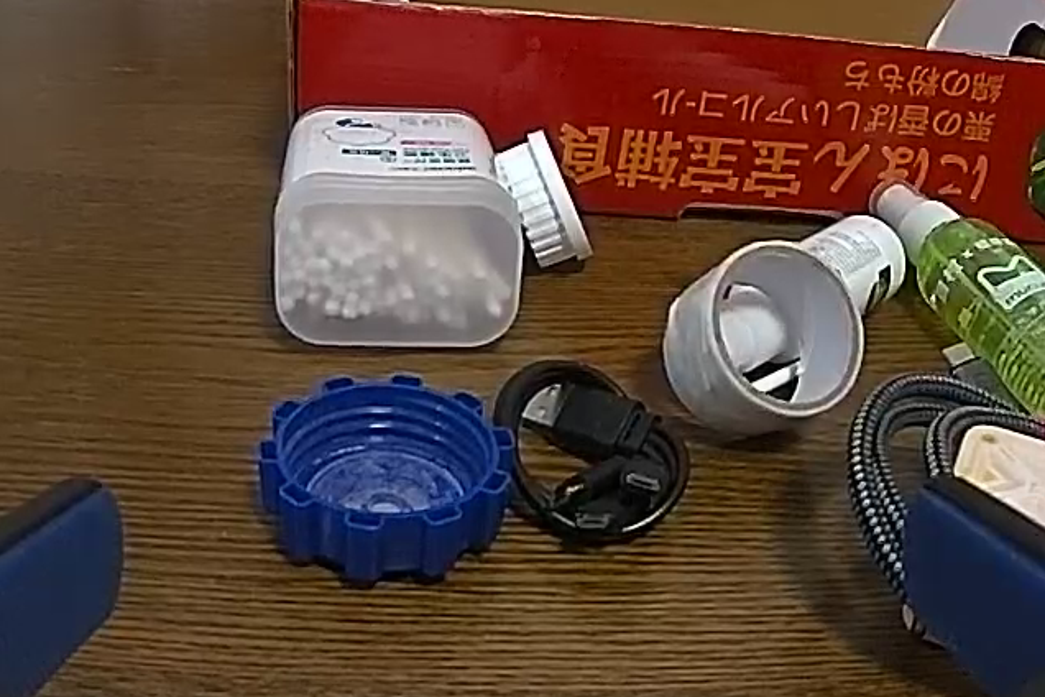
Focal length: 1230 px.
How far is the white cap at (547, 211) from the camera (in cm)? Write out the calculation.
Real span ≈ 3.8 cm
Edges: (517, 146), (570, 261)
Span in pixels = √((570 − 517)² + (261 − 146)²) = 127 px
Distance from the camera = focal length × real span ÷ span in pixels = 1230 × 3.8 ÷ 127 = 36.8 cm
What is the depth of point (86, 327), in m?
0.325
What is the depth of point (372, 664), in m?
0.224
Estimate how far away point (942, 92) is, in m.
0.400
